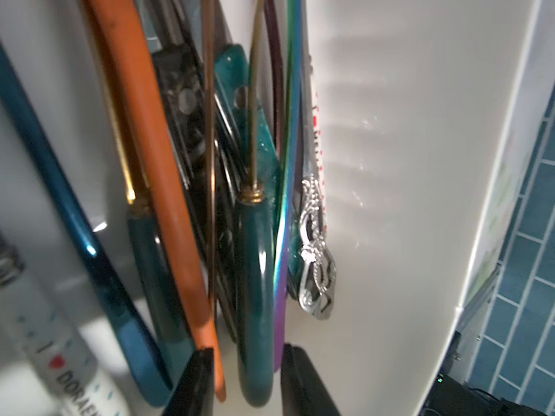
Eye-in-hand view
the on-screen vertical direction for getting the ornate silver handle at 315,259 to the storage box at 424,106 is up
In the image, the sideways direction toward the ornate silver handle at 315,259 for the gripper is right.
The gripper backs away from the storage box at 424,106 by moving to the left.
